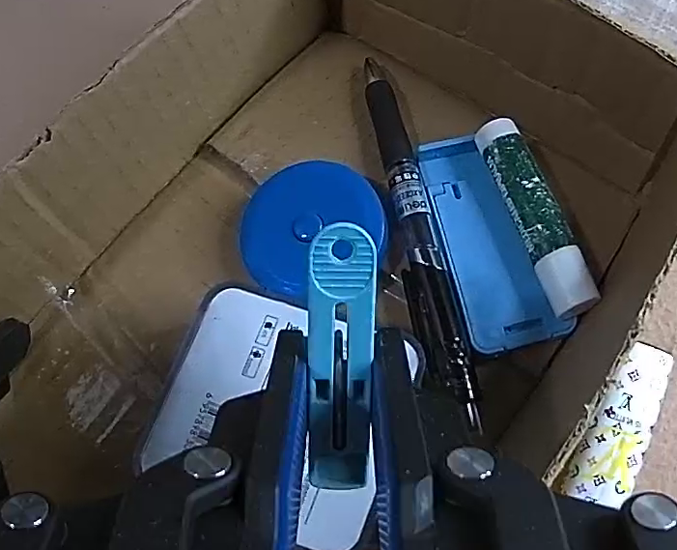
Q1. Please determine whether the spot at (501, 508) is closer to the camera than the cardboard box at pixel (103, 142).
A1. Yes.

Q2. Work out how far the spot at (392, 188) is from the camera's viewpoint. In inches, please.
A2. ~8.0 in.

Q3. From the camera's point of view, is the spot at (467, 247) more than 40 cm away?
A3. No.

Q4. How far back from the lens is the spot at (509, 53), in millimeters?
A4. ~198 mm.

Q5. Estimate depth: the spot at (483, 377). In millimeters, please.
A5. ~188 mm.

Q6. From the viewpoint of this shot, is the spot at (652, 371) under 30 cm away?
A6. Yes.

